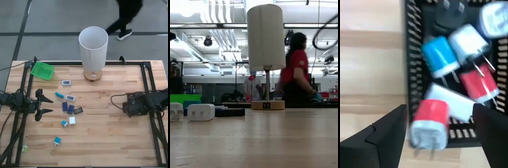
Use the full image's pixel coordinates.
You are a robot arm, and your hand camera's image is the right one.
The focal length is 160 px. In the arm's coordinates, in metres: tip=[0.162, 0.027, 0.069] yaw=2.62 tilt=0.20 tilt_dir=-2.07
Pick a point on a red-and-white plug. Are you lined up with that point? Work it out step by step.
Red-and-white plug: pixel (432, 120)
Where the gripper would land: (441, 102)
Error right in the picture ≈ -0.008 m
Error up in the picture ≈ -0.010 m
Picture right, in the arm's axes = (cos(yaw), sin(yaw)) = (cos(2.62), sin(2.62)) = (-0.867, 0.498)
Picture up, in the arm's axes = (-sin(yaw), cos(yaw)) = (-0.498, -0.867)
Move = error right × picture right + error up × picture up = -0.008 × (-0.867, 0.498) + (-0.010) × (-0.498, -0.867) = (0.012, 0.005) m
New position = tip + move = (0.162, 0.027) + (0.012, 0.005) = (0.174, 0.032) m
Length of the move = √(0.012² + 0.005²) = 0.013 m
Lined up (within 0.02 m)? 0.013 < 0.02, so yes
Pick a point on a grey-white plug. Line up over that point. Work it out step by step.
Grey-white plug: pixel (497, 19)
Where the gripper would land: (441, 102)
Error right in the picture ≈ 0.053 m
Error up in the picture ≈ 0.074 m
Picture right, in the arm's axes = (cos(yaw), sin(yaw)) = (cos(2.62), sin(2.62)) = (-0.867, 0.498)
Picture up, in the arm's axes = (-sin(yaw), cos(yaw)) = (-0.498, -0.867)
Move = error right × picture right + error up × picture up = 0.053 × (-0.867, 0.498) + 0.074 × (-0.498, -0.867) = (-0.083, -0.038) m
New position = tip + move = (0.162, 0.027) + (-0.083, -0.038) = (0.079, -0.011) m
Length of the move = √((-0.083)² + (-0.038)²) = 0.091 m
Already lined up (within 0.02 m)? 0.091 ≥ 0.02, so no
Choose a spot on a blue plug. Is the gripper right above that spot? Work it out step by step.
Blue plug: pixel (439, 55)
Where the gripper would land: (441, 102)
Error right in the picture ≈ -0.001 m
Error up in the picture ≈ 0.041 m
Picture right, in the arm's axes = (cos(yaw), sin(yaw)) = (cos(2.62), sin(2.62)) = (-0.867, 0.498)
Picture up, in the arm's axes = (-sin(yaw), cos(yaw)) = (-0.498, -0.867)
Move = error right × picture right + error up × picture up = -0.001 × (-0.867, 0.498) + 0.041 × (-0.498, -0.867) = (-0.020, -0.036) m
New position = tip + move = (0.162, 0.027) + (-0.020, -0.036) = (0.142, -0.009) m
Length of the move = √((-0.020)² + (-0.036)²) = 0.041 m
Lined up (within 0.02 m)? 0.041 ≥ 0.02, so no
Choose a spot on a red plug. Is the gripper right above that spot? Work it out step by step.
Red plug: pixel (480, 84)
Where the gripper would land: (441, 102)
Error right in the picture ≈ 0.042 m
Error up in the picture ≈ 0.011 m
Picture right, in the arm's axes = (cos(yaw), sin(yaw)) = (cos(2.62), sin(2.62)) = (-0.867, 0.498)
Picture up, in the arm's axes = (-sin(yaw), cos(yaw)) = (-0.498, -0.867)
Move = error right × picture right + error up × picture up = 0.042 × (-0.867, 0.498) + 0.011 × (-0.498, -0.867) = (-0.042, 0.011) m
New position = tip + move = (0.162, 0.027) + (-0.042, 0.011) = (0.120, 0.038) m
Length of the move = √((-0.042)² + 0.011²) = 0.043 m
Lined up (within 0.02 m)? 0.043 ≥ 0.02, so no
